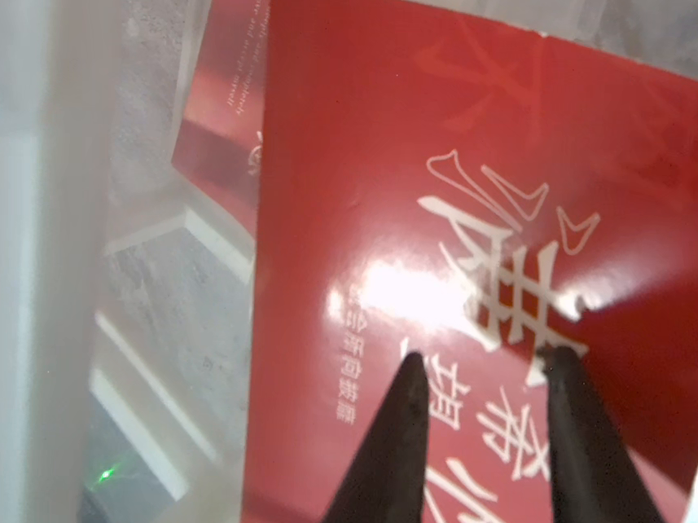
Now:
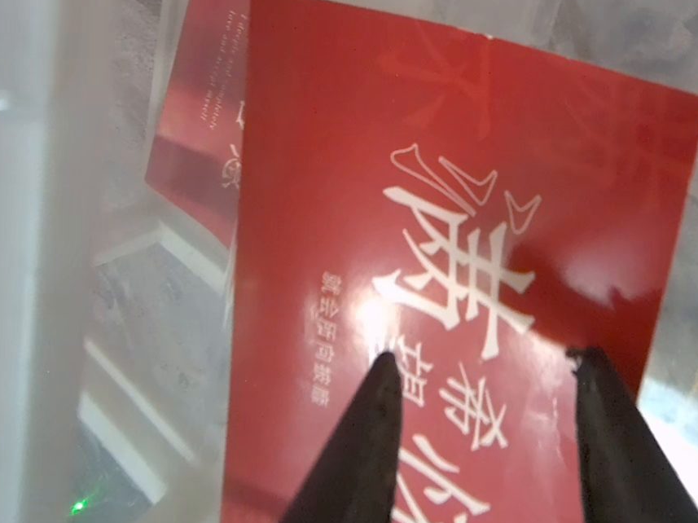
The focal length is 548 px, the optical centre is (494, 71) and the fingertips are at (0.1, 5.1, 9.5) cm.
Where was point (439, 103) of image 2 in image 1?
[483, 107]
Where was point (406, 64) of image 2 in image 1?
[447, 62]
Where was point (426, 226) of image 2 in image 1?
[465, 240]
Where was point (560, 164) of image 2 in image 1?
[624, 180]
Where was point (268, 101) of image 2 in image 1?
[289, 98]
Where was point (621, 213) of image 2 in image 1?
[695, 238]
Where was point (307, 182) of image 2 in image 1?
[335, 189]
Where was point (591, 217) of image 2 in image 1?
[659, 240]
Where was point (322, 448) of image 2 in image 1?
[349, 466]
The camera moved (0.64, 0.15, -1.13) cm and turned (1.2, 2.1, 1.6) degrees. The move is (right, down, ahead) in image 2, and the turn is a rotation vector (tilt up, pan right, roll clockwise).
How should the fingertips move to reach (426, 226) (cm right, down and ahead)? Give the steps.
Same point in image 1: (465, 240)
Lens distortion: small
With the camera's turn undone = (465, 240) rotated by (-1.2, -2.1, -1.6) degrees = (449, 254)
Parallax in y = 254 - 226 = 28 px
Pixels from centre = 254 - 71 = 183 px
Depth = (focal length * move down - pixels from centre * move ahead) / parallax = (548 * 0.15 - 183 * (-1.13)) / 28 = (82.2 - (-206.79)) / 28 = 288.99 / 28 = 10.3 cm
Right of the camera ≈ -1.3 cm
Down from the camera ≈ 2.7 cm
From the fingertips = (right, down, depth) - fingertips = (-1.3, 2.7, 10.3) - (0.1, 5.1, 9.5) = (-1.4, -2.4, 0.8) cm
Between the fingers? no
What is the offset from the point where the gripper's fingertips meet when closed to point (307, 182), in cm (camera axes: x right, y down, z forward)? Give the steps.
Same point in image 1: (335, 189)
Lens distortion: small
With the camera's turn undone = (335, 189) rotated by (-1.2, -2.1, -1.6) degrees = (316, 207)
Parallax in y = 207 - 182 = 25 px
Pixels from centre = 207 - 71 = 136 px
Depth = (focal length * move down - pixels from centre * move ahead) / parallax = (548 * 0.15 - 136 * (-1.13)) / 25 = (82.2 - (-153.68)) / 25 = 235.88 / 25 = 9.4 cm
Right of the camera = (x - centre x) * depth / focal length = (307 - 494) * 9.4 / 548 = -3.2 cm
Down from the camera = (y - centre y) * depth / focal length = (182 - 71) * 9.4 / 548 = 1.9 cm
From the fingertips = (right, down, depth) - fingertips = (-3.2, 1.9, 9.4) - (0.1, 5.1, 9.5) = (-3.3, -3.2, -0.1) cm
Between the fingers? no
